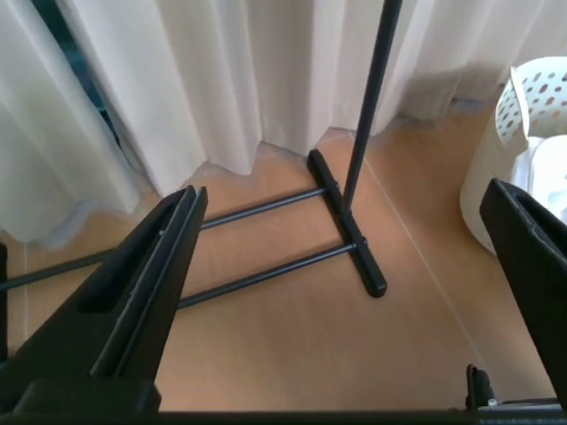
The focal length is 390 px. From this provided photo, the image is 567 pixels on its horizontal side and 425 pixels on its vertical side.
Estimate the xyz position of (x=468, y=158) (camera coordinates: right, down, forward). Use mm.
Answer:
(514, -150, 1033)

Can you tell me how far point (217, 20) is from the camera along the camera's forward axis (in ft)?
2.011

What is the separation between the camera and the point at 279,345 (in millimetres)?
783

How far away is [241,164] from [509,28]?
2.426ft

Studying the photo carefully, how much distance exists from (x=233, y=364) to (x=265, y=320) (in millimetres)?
104

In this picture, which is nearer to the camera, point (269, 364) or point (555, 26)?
point (269, 364)

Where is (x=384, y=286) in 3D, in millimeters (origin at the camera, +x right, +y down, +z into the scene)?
(219, 159, 820)

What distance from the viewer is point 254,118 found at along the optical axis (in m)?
0.904

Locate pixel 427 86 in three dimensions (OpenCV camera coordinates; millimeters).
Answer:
(375, -329, 979)

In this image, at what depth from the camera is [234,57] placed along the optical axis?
2.309 ft

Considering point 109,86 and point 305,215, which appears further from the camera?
point 305,215

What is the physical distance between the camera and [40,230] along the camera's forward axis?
0.880 meters

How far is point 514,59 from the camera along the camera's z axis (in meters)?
1.013

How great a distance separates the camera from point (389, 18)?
1.579 ft

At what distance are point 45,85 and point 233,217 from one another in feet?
1.461

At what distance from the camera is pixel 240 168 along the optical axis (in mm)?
943

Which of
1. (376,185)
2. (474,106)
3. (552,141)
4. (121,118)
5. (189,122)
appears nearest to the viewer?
(552,141)

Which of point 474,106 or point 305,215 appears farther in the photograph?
point 474,106

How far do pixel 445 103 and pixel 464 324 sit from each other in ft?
1.927

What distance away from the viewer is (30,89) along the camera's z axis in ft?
2.103

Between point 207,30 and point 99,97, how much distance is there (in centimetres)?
23.3

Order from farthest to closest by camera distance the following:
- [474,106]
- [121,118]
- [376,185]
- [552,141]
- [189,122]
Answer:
[474,106], [376,185], [189,122], [121,118], [552,141]

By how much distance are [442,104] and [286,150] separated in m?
0.444
